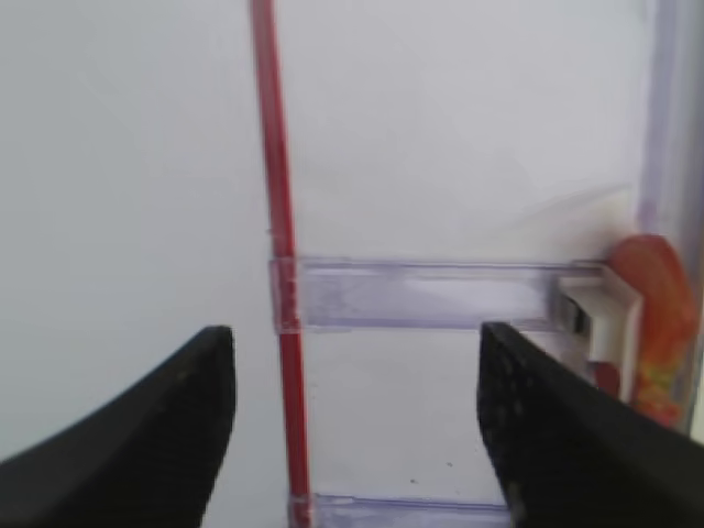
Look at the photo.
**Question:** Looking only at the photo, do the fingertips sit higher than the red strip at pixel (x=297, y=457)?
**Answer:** yes

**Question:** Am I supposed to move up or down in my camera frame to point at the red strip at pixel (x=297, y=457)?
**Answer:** down

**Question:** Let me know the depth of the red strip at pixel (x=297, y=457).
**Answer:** around 0.29 metres

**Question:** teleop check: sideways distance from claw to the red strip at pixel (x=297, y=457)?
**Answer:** 0.03 metres left

